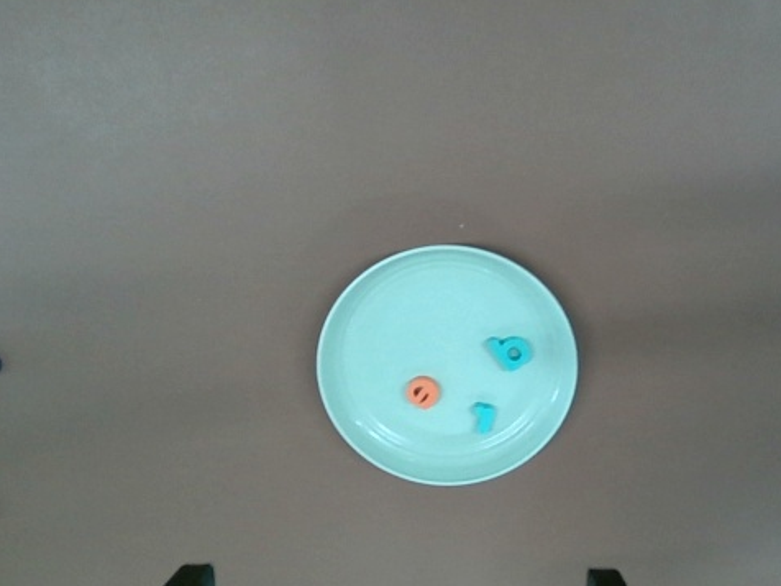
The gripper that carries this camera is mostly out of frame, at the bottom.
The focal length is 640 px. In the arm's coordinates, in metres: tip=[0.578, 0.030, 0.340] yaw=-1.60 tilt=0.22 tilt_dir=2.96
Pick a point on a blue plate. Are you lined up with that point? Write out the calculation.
Blue plate: at (424, 312)
Spot straight below the gripper: (444, 283)
Error right in the picture ~ -0.016 m
Error up in the picture ~ -0.023 m
Picture right, in the arm's axes = (cos(yaw), sin(yaw)) = (cos(-1.60), sin(-1.60)) = (-0.029, -1.000)
Picture up, in the arm's axes = (-sin(yaw), cos(yaw)) = (1.000, -0.029)
Move = error right * picture right + error up * picture up = -0.016 * (-0.029, -1.000) + (-0.023) * (1.000, -0.029) = (-0.023, 0.017) m
Goal = tip + move = (0.578, 0.030) + (-0.023, 0.017) = (0.555, 0.047) m
Distance to move = sqrt((-0.023)**2 + 0.017**2) = 0.029 m
Lined up (within 0.02 m)? 0.029 >= 0.02, so no
